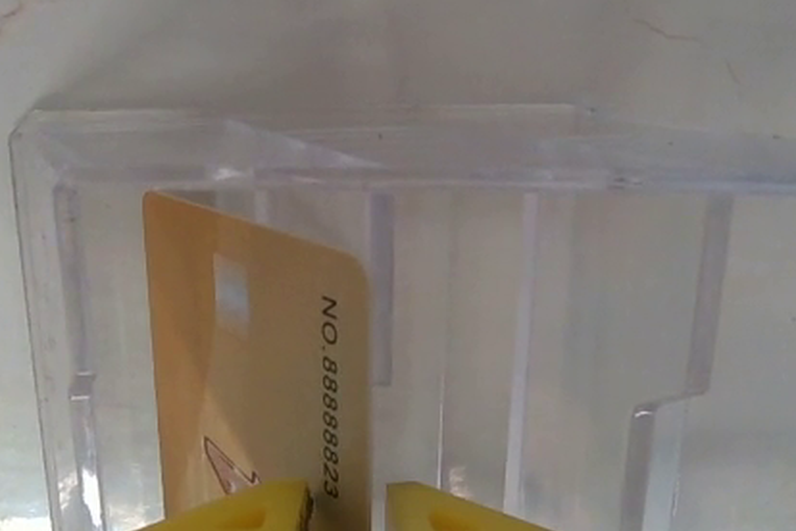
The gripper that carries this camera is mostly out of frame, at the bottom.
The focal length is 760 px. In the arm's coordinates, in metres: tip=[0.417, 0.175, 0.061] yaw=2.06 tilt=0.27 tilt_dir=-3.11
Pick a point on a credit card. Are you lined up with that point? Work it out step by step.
Credit card: at (256, 360)
Spot straight below the gripper: (349, 516)
Error right in the picture ≈ -0.012 m
Error up in the picture ≈ 0.019 m
Picture right, in the arm's axes = (cos(yaw), sin(yaw)) = (cos(2.06), sin(2.06)) = (-0.470, 0.883)
Picture up, in the arm's axes = (-sin(yaw), cos(yaw)) = (-0.883, -0.470)
Move = error right * picture right + error up * picture up = -0.012 * (-0.470, 0.883) + 0.019 * (-0.883, -0.470) = (-0.011, -0.020) m
Goal = tip + move = (0.417, 0.175) + (-0.011, -0.020) = (0.406, 0.155) m
Length of the move = sqrt((-0.011)^2 + (-0.020)^2) = 0.023 m
Lined up (within 0.02 m)? 0.023 >= 0.02, so no
